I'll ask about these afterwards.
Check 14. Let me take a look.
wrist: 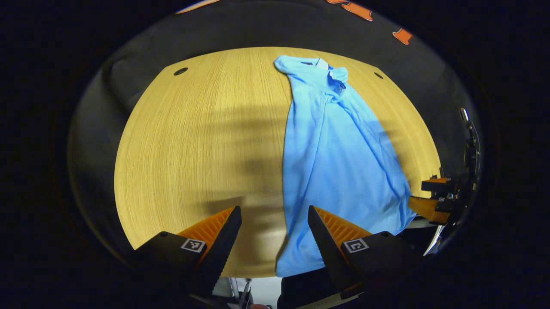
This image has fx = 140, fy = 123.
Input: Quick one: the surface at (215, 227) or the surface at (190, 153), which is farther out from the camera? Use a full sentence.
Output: Between the surface at (190, 153) and the surface at (215, 227), the greater distance from the camera belongs to the surface at (190, 153).
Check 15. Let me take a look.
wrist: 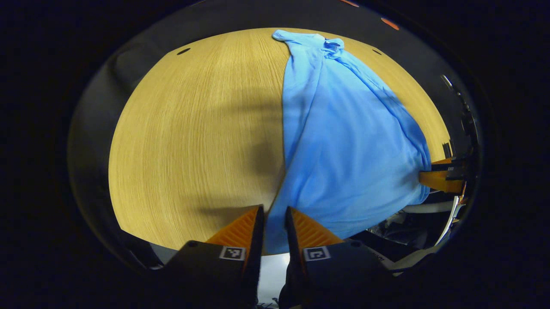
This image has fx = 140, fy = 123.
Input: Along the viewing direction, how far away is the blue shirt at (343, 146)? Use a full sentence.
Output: The blue shirt at (343, 146) is at a depth of 0.163 meters.
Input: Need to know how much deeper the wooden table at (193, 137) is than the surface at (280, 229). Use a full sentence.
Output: The range offset of the wooden table at (193, 137) beyond the surface at (280, 229) is 0.028 meters.
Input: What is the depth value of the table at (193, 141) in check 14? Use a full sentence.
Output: The distance between the lens and the table at (193, 141) in check 14 is 0.213 meters.
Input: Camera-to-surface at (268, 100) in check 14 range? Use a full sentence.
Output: The distance from the camera to the surface at (268, 100) in check 14 is 0.261 meters.
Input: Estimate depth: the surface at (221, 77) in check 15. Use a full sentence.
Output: The depth at the surface at (221, 77) in check 15 is 0.194 meters.
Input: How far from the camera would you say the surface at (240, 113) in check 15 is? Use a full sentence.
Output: The distance between the lens and the surface at (240, 113) in check 15 is 0.173 meters.
